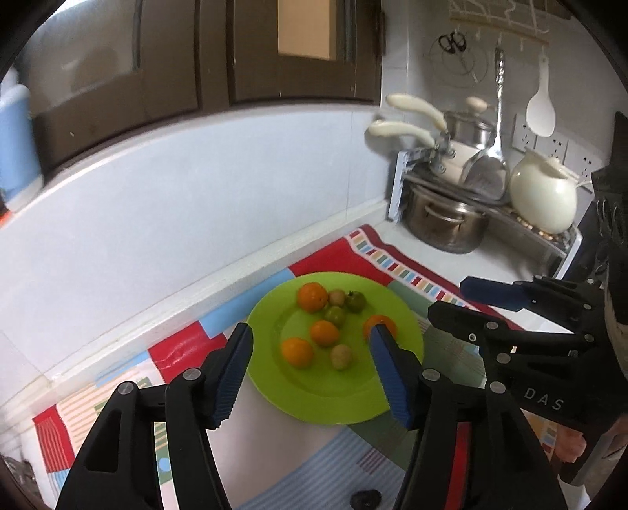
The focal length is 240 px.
Is the point at (156, 128) farther from the camera than the point at (143, 157), or is it the other way around?

point at (156, 128)

Distance of the point at (442, 349) from the lens (inches)? Roughly is fine. Digits only.

11

What's the 3D distance the point at (156, 128) to the point at (442, 349) (inches)? Roughly is fine. Digits only.

18

